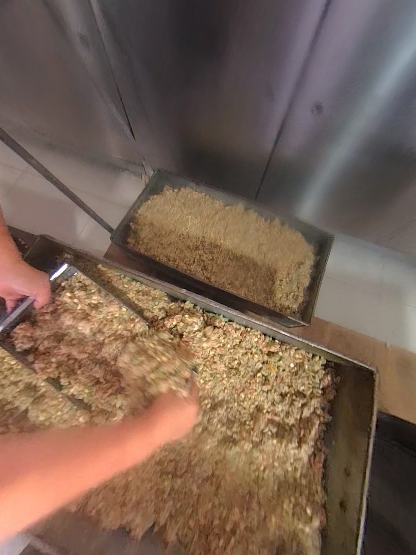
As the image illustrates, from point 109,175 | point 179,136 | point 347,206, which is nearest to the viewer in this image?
point 179,136

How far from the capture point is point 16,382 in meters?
0.43

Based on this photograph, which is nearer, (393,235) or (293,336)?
(293,336)

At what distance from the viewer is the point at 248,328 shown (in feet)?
1.53

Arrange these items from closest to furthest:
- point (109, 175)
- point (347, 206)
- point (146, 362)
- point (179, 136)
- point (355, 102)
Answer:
point (146, 362), point (355, 102), point (179, 136), point (347, 206), point (109, 175)

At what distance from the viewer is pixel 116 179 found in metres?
1.38

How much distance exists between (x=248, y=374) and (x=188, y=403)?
0.611 feet

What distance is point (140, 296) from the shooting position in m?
0.45

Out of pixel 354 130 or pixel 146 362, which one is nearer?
pixel 146 362

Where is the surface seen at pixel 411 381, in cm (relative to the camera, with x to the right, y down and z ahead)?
(110.2, 56.0, 105.8)

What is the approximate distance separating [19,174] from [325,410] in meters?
2.02

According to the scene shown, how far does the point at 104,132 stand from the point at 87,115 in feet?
0.38

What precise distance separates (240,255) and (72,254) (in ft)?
2.19

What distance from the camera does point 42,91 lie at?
111.3 cm

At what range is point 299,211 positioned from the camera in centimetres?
126.5

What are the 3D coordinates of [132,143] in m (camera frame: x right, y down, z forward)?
(-0.393, -0.702, 1.025)

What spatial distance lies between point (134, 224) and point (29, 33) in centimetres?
107.5

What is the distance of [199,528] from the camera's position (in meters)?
0.36

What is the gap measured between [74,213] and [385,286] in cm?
213.7

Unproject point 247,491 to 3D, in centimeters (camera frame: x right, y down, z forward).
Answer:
(7.9, 42.3, 38.8)

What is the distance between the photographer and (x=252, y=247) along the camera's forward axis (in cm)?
93.1

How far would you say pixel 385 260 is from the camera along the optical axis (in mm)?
1135
